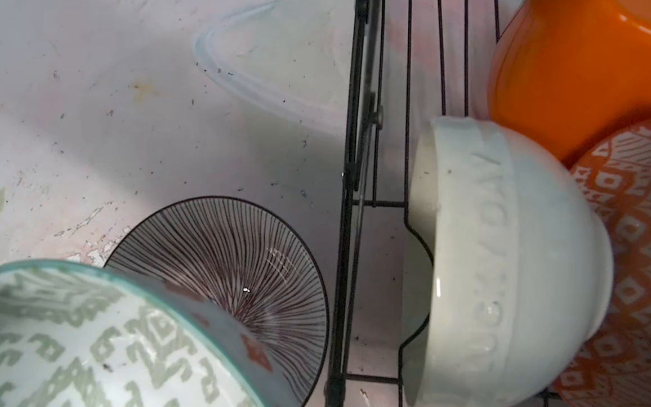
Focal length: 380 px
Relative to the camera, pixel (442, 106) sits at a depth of 0.259 m.
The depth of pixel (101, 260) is 0.242 m.
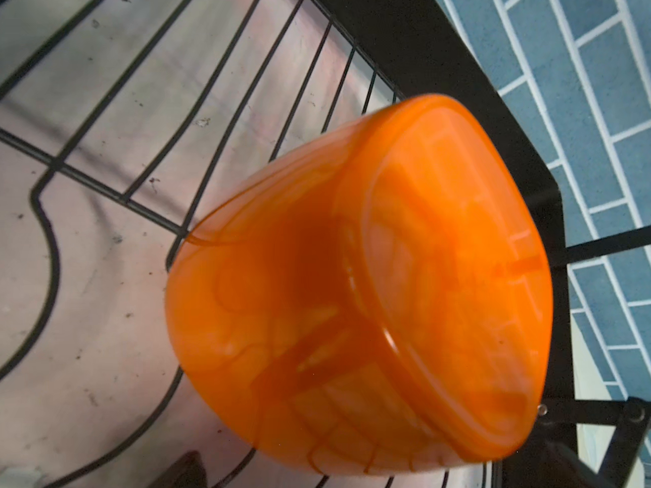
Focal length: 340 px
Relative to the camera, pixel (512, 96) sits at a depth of 0.352 m.
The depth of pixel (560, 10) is 0.298 m.
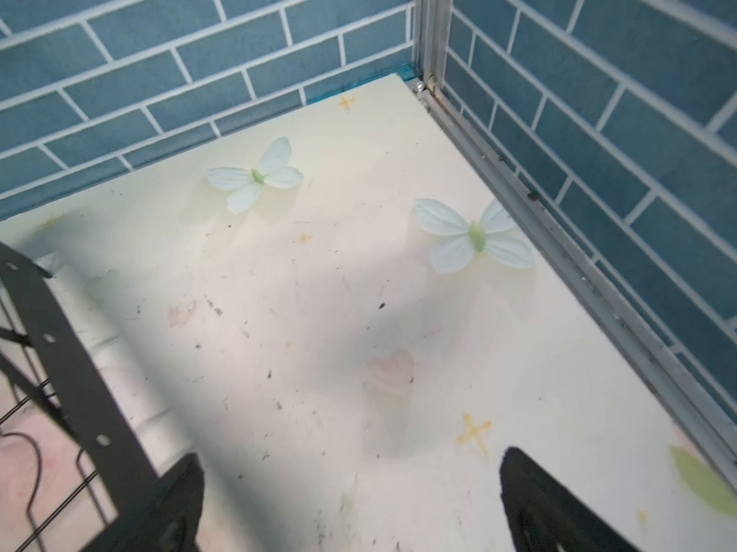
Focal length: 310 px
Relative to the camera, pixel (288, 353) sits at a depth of 0.246 m.
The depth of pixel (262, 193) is 0.335 m.
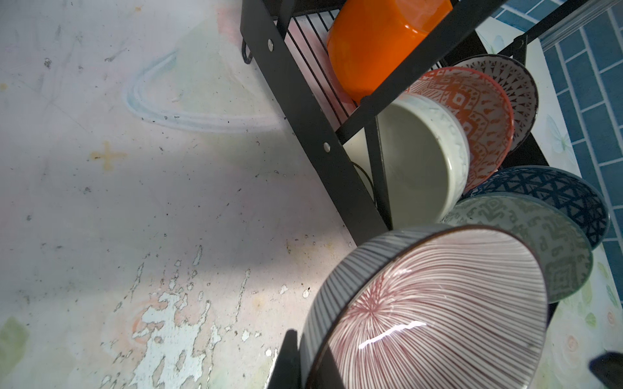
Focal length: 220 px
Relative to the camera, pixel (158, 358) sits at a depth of 0.170 m.
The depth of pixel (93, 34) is 0.196 m.
